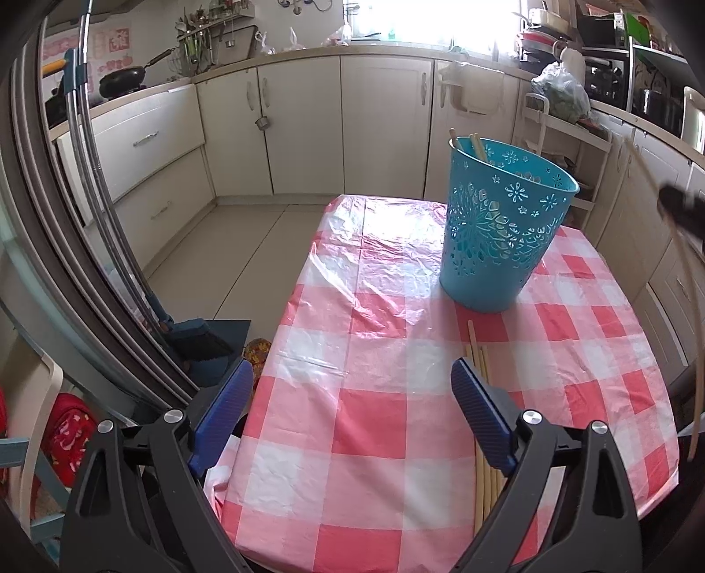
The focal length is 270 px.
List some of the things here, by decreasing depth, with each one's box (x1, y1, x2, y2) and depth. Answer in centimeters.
1. white kitchen cabinet: [197, 68, 273, 196], 112.9 cm
2. white kitchen cabinet: [258, 57, 345, 196], 94.3 cm
3. white kitchen cabinet: [341, 56, 433, 199], 91.0 cm
4. white kitchen cabinet: [85, 150, 212, 268], 88.8 cm
5. white kitchen cabinet: [424, 60, 520, 203], 86.3 cm
6. beige towel: [457, 63, 505, 115], 68.6 cm
7. blue plastic basket: [440, 138, 579, 313], 18.5 cm
8. red patterned fabric: [221, 196, 679, 573], 17.1 cm

